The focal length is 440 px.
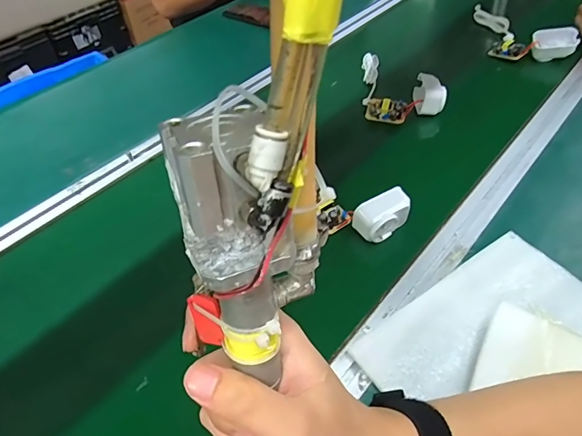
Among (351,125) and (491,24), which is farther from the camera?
(491,24)

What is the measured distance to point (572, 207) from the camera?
551 millimetres

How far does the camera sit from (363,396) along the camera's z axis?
393 mm

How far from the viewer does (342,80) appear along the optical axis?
0.787 metres

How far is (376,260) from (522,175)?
0.233m

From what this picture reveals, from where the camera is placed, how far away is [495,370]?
413 mm

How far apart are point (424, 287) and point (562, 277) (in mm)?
143

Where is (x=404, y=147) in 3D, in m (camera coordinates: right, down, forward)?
(0.192, -0.118, 0.734)

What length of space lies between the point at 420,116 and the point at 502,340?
409mm

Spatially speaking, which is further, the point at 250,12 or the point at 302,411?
the point at 250,12

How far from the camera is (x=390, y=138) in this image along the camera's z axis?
0.736 metres

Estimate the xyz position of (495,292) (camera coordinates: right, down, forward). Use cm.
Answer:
(21.2, 7.7, 44.8)

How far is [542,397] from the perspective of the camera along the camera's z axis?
29.0 cm

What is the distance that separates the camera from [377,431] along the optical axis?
242 millimetres

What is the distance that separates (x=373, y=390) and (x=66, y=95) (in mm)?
765

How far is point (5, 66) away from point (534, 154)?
2452 millimetres

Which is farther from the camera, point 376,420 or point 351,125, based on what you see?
point 351,125

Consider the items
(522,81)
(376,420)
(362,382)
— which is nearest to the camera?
(376,420)

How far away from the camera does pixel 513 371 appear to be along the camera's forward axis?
0.408 m

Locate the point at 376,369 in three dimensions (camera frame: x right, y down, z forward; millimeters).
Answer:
(79, 140, 400)

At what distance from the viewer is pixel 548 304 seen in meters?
0.430

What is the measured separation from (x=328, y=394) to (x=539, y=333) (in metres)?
0.271

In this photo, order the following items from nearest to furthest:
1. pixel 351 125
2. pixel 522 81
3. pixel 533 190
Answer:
1. pixel 533 190
2. pixel 351 125
3. pixel 522 81
